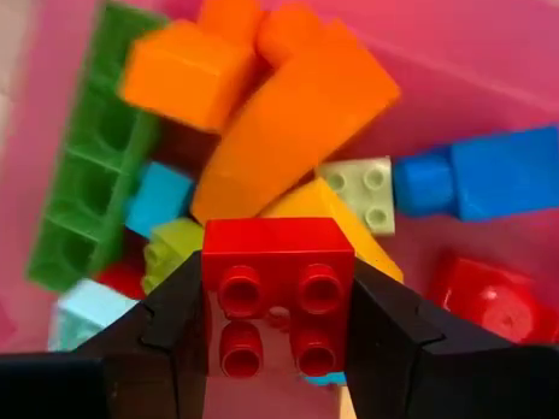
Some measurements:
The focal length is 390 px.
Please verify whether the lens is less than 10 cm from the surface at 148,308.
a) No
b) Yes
b

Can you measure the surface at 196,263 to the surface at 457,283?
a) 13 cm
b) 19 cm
a

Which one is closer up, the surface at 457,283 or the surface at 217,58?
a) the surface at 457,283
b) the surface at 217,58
b

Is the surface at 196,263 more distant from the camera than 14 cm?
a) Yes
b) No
b

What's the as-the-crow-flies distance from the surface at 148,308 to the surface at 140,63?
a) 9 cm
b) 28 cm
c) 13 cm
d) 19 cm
a

